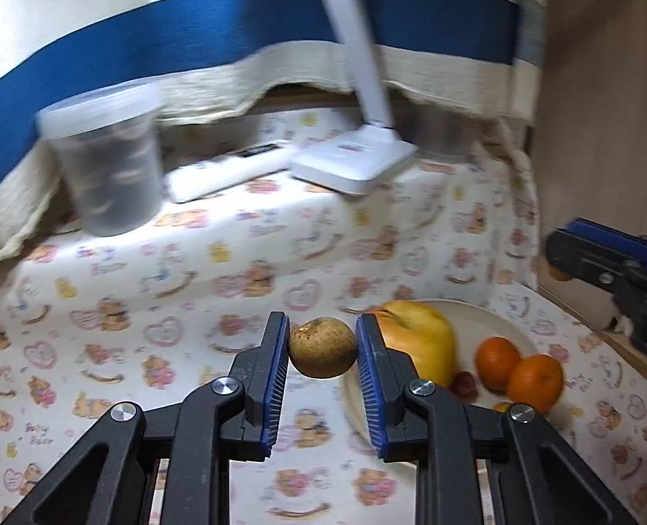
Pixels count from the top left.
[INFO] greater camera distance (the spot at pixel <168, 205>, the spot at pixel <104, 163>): spot at pixel <168, 205>
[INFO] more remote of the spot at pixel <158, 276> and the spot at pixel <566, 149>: spot at pixel <566, 149>
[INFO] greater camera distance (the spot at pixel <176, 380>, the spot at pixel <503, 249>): spot at pixel <503, 249>
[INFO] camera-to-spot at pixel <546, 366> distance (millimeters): 218
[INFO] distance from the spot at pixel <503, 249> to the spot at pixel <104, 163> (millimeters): 466
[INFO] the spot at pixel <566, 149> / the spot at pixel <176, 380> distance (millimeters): 505
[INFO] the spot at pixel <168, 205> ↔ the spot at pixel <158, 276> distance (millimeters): 63
